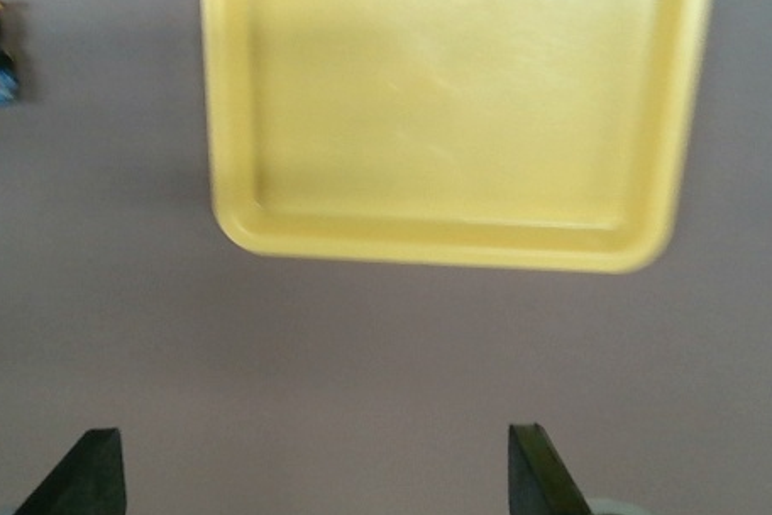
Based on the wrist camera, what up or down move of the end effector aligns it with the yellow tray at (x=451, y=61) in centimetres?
Up: 12.2cm.
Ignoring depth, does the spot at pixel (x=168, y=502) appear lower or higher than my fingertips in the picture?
Lower.
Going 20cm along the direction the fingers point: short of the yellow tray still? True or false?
True.
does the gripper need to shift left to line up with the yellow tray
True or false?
False.
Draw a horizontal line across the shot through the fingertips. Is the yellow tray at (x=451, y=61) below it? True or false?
False.
